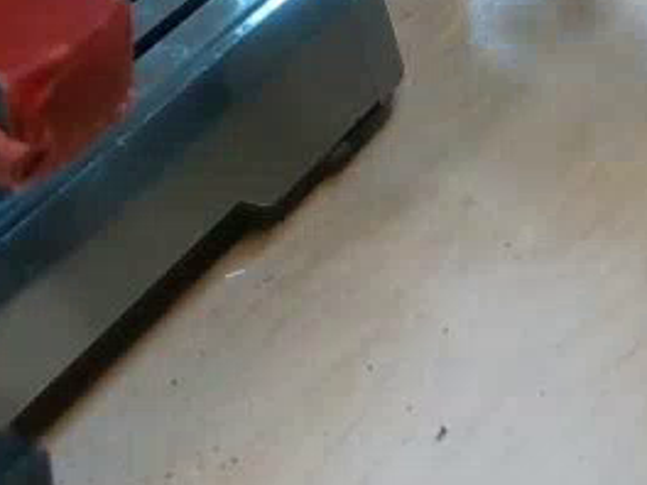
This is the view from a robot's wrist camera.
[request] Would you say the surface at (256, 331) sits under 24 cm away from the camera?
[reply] nope
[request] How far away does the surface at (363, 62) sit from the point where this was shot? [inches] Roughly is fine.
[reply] 17 in
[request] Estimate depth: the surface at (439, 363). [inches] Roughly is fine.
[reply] 15 in
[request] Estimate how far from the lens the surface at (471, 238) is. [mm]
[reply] 420 mm
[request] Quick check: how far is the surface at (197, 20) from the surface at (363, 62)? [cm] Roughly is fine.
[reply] 6 cm
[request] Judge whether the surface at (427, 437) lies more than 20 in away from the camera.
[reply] nope
